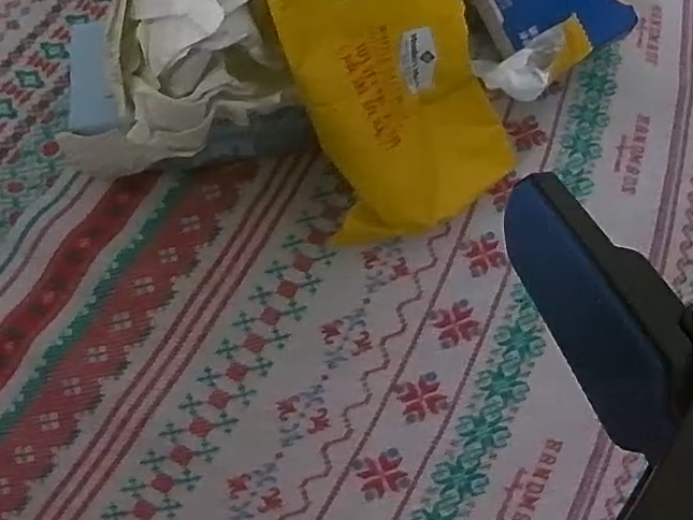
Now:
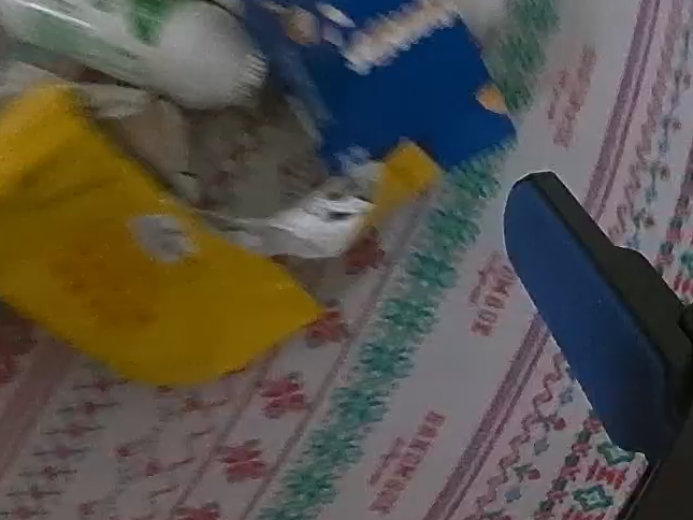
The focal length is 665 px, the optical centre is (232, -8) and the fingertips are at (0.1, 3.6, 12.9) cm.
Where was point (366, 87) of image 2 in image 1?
out of view
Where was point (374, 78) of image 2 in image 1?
out of view
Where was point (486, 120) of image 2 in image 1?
[619, 12]
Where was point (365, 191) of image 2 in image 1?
[549, 50]
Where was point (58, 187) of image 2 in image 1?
out of view
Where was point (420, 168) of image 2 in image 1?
[580, 42]
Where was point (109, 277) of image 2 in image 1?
[376, 87]
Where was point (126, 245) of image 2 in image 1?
[388, 61]
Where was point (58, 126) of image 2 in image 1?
out of view
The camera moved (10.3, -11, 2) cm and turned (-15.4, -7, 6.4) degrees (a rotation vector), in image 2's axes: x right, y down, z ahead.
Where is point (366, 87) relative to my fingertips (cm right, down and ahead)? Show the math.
Same point in image 1: out of view, so can't triangulate
Depth by eye ≈ 19.5 cm
Right of the camera = (x - centre x) · depth / focal length = (366 - 232) · 19.5 / 665 = 3.9 cm
Down from the camera = (y - centre y) · depth / focal length = (87 - (-8)) · 19.5 / 665 = 2.8 cm
Offset = (right, down, depth) - fingertips = (3.9, 2.8, 19.5) - (0.1, 3.6, 12.9) = (3.8, -0.8, 6.6) cm
Would closing now pinch that exact spot? no
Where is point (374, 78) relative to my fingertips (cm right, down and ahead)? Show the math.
Same point in image 1: out of view, so can't triangulate
Depth by eye ≈ 19.4 cm
Right of the camera = (x - centre x) · depth / focal length = (374 - 232) · 19.4 / 665 = 4.1 cm
Down from the camera = (y - centre y) · depth / focal length = (78 - (-8)) · 19.4 / 665 = 2.5 cm
Offset = (right, down, depth) - fingertips = (4.1, 2.5, 19.4) - (0.1, 3.6, 12.9) = (4.0, -1.1, 6.5) cm
Would closing now pinch that exact spot? no
